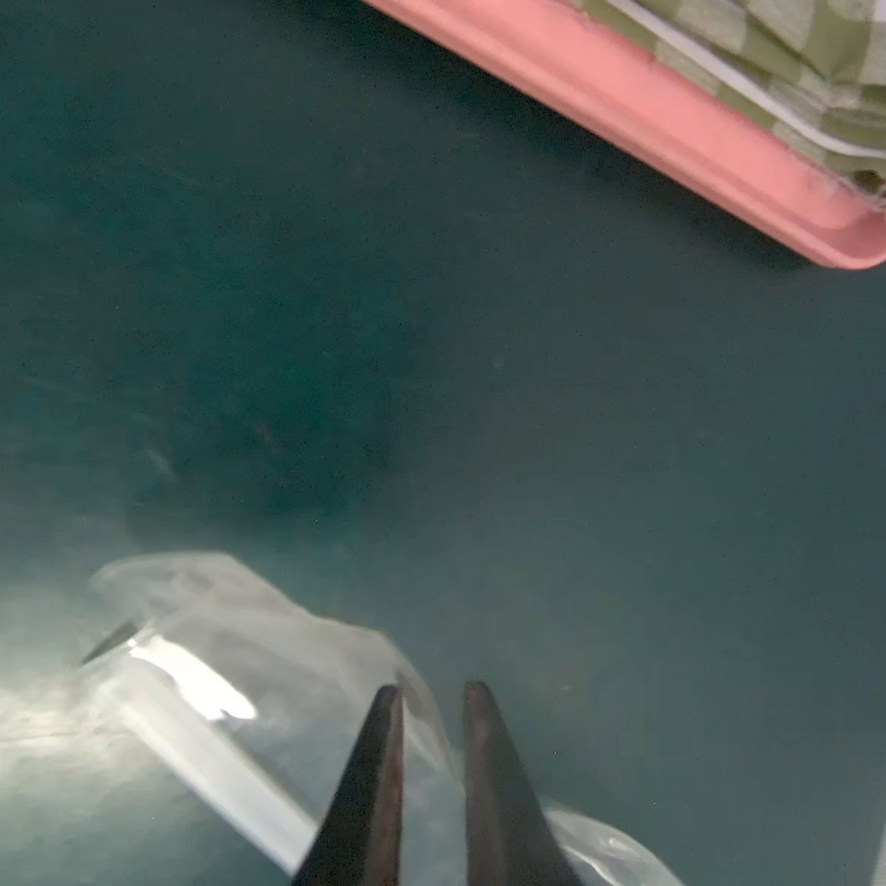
Someone directly in front of the camera, looking back at it, wants to face the pink tray at (658,116). Should they turn right or left?
Left.
If the image were cropped to keep only x >= width / 2, would the part of the pink tray at (658,116) be cut out?
No.
